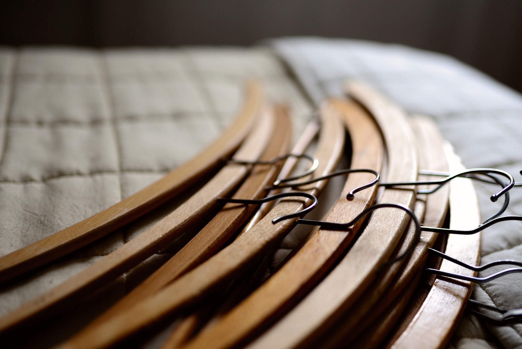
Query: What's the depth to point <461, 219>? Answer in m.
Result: Approximately 0.36 m.
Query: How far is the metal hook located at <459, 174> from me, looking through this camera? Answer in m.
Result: Approximately 0.34 m.
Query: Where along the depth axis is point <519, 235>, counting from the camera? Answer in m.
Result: Approximately 0.36 m.
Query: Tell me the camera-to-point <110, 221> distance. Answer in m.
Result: Approximately 0.34 m.
